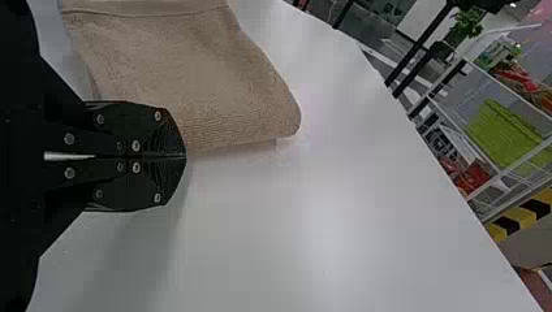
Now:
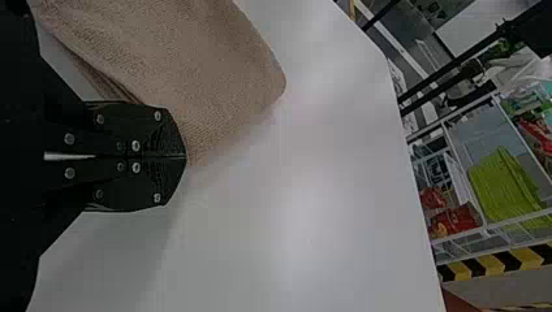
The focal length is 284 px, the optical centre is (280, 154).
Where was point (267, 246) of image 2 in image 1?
[300, 164]
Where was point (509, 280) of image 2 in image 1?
[546, 228]
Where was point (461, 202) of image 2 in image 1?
[470, 162]
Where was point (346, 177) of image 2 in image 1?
[349, 121]
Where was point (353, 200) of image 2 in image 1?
[361, 136]
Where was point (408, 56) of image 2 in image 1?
[377, 54]
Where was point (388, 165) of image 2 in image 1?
[383, 112]
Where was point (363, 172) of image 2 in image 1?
[363, 117]
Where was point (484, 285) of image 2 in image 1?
[524, 240]
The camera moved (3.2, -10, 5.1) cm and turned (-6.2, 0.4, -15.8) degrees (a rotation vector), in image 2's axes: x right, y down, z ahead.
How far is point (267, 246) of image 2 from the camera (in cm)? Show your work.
In image 1: (300, 164)
Lens distortion: small
Corrected for the turn = (300, 164) rotated by (6.2, -0.4, 15.8) degrees = (299, 138)
Shift in y = 138 - 246 = -108 px
Pixels from centre = 138 - 154 = -16 px
Depth = (focal length × move down - pixels from centre × move ahead) / shift = (284 × (-10) - (-16) × 5.1) / (-108) = (-2840 - (-81.6)) / (-108) = -2758.4 / (-108) = 25.5 cm
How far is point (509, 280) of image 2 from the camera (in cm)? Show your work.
In image 1: (546, 228)
Lens distortion: small
Corrected for the turn = (546, 228) rotated by (6.2, -0.4, 15.8) degrees = (508, 262)
Shift in y = 262 - 280 = -18 px
Pixels from centre = 262 - 154 = 108 px
Depth = (focal length × move down - pixels from centre × move ahead) / shift = (284 × (-10) - 108 × 5.1) / (-18) = (-2840 - 550.8) / (-18) = -3390.8 / (-18) = 188.4 cm
